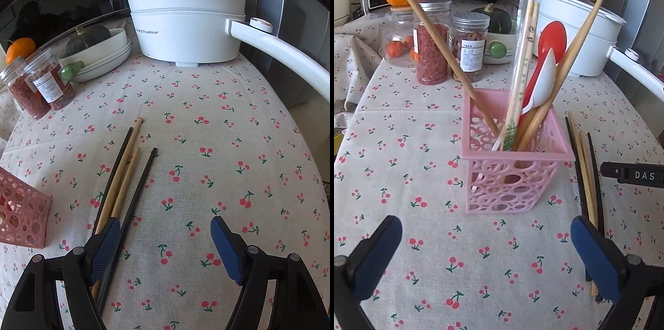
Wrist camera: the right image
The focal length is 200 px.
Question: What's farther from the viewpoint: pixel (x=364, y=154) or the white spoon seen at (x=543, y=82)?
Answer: pixel (x=364, y=154)

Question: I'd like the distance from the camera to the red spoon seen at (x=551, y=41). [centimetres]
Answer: 13.6 centimetres

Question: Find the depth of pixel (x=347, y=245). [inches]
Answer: 5.9 inches

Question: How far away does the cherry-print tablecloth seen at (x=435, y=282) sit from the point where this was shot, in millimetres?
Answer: 153 millimetres

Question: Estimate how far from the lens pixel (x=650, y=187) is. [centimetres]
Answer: 26.1 centimetres

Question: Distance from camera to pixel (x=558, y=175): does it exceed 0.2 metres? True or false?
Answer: true

